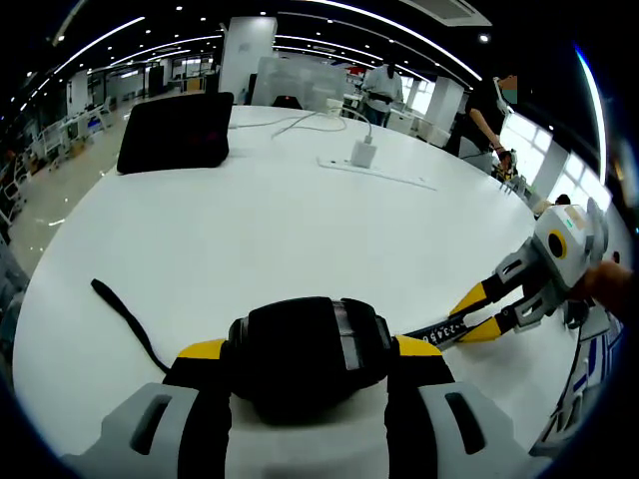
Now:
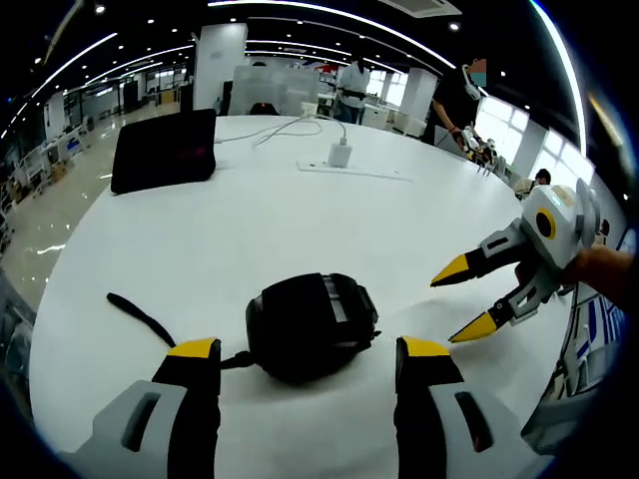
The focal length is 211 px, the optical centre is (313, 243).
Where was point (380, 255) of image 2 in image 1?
[400, 269]
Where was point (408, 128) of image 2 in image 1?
[432, 137]
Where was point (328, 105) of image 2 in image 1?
[354, 106]
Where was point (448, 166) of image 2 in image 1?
[471, 178]
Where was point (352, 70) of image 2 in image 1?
[379, 73]
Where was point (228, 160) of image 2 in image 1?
[243, 148]
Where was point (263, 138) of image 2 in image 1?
[282, 128]
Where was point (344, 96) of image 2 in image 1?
[371, 99]
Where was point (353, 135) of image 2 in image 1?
[378, 136]
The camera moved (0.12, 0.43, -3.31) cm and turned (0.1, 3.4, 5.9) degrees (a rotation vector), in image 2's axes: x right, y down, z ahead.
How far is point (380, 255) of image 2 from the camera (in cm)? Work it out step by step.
In image 1: (400, 269)
Lens distortion: small
Corrected for the turn = (400, 269) rotated by (-0.1, -3.4, -5.9) degrees = (388, 261)
Parallax in x = 388 - 380 = 8 px, too small to triangulate
Estimated depth ~ 27.5 cm
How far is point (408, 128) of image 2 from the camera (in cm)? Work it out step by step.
In image 1: (432, 137)
Lens distortion: too large to triangulate
Estimated depth ~ 480.1 cm
